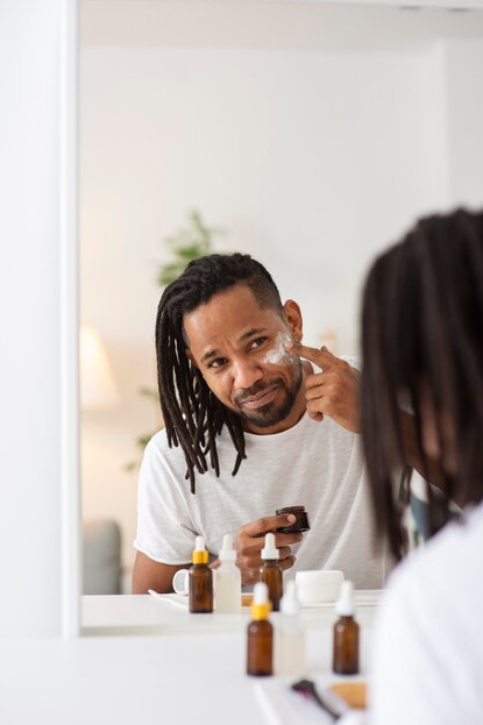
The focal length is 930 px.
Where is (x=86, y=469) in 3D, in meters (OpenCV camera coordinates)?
(-0.22, 0.15, 1.33)

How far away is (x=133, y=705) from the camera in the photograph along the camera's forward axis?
1.16 metres

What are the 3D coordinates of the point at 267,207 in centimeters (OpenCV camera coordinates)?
(4, -24, 143)

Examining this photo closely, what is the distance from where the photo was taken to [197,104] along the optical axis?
4.64 ft

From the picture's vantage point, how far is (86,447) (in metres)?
1.32

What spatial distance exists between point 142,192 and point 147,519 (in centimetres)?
50

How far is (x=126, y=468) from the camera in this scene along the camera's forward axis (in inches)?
54.1

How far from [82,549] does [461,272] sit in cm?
76

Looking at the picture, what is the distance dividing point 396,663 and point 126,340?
0.79 m

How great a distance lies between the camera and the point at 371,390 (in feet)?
2.66

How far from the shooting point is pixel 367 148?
1.41 metres

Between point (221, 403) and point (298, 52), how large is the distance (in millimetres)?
547

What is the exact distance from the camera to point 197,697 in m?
1.15

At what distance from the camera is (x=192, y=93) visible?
1.42 m

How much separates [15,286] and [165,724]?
25.2 inches

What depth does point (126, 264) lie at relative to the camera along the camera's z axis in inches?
55.1

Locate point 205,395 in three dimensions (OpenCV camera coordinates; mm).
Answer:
(-54, 49, 1400)

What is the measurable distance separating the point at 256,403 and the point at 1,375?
378 mm
